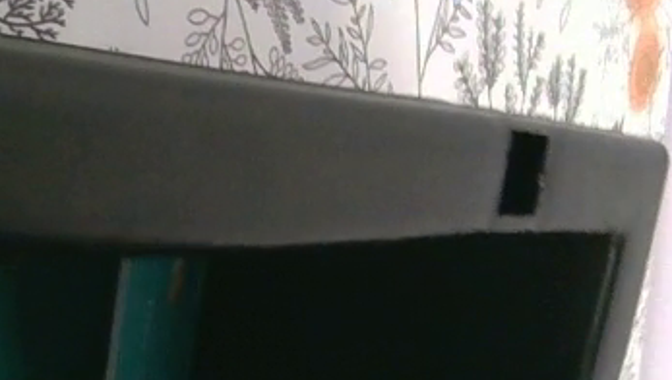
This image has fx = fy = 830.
3D dist pixel (x=614, y=303) to pixel (x=235, y=63) (cm) = 8.6
est. distance pixel (x=516, y=76) to pixel (x=386, y=28) (cm) = 6.5
closer to camera (pixel (x=614, y=303) vs pixel (x=229, y=349)) = pixel (x=614, y=303)
distance from pixel (x=229, y=349) to pixel (x=366, y=284) (cm) = 2.6
pixel (x=386, y=28) depth estimate (cm) = 19.1
distance from camera to pixel (x=235, y=63) (cm) = 15.6
